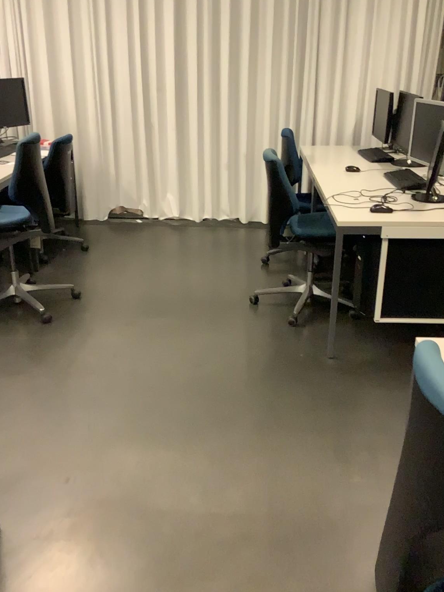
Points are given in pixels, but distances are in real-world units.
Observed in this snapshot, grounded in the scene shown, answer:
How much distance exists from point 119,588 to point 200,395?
113cm

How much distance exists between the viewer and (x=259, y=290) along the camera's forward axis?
4076 millimetres

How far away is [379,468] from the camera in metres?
2.35

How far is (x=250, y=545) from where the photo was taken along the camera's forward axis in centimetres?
201

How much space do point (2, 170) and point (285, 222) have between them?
5.71 ft

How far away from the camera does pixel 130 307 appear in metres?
3.81

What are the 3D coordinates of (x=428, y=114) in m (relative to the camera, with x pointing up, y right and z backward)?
(1.07, 1.22, -3.68)

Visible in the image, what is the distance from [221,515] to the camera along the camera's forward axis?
2133 mm

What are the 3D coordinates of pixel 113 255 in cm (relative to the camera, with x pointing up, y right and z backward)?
(31, -82, -474)

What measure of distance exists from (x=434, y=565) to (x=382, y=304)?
2059mm

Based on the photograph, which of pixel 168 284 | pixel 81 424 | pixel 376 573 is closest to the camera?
pixel 376 573

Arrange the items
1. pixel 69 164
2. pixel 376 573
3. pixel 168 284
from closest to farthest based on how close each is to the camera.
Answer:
pixel 376 573 → pixel 168 284 → pixel 69 164

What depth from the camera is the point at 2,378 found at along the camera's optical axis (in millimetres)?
2983

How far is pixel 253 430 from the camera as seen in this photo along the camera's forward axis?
8.56 ft

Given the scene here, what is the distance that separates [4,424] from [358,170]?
2.67 meters

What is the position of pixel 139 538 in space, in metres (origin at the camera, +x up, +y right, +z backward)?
(-0.79, -0.27, -2.03)

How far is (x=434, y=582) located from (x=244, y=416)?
1.54m

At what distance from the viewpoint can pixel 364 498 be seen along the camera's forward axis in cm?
221

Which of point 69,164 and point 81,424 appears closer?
point 81,424

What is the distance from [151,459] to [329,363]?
1.13 meters

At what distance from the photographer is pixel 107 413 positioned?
2.72 meters
